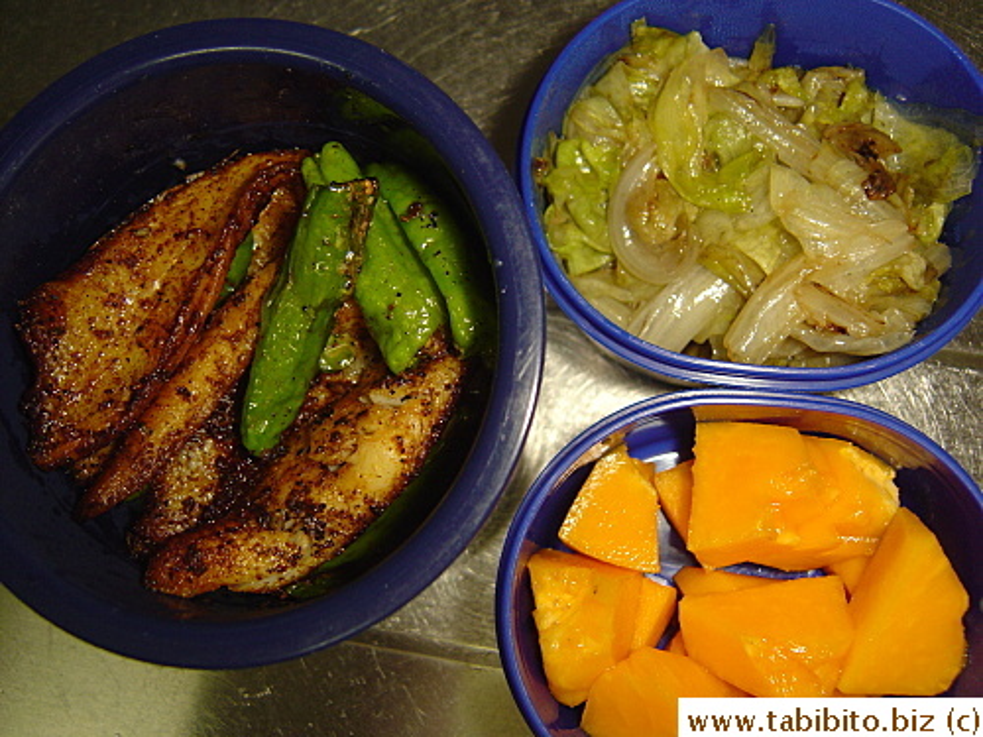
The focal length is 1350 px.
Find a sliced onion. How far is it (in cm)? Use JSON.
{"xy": [637, 242], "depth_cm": 33.8}
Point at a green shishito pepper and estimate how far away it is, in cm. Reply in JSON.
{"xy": [305, 307], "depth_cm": 29.5}
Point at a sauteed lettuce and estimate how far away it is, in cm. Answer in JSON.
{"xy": [750, 203], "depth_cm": 33.8}
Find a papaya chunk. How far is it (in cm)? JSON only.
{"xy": [785, 498], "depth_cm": 32.5}
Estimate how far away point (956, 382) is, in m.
0.372
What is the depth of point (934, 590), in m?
0.325
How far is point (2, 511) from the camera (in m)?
0.289
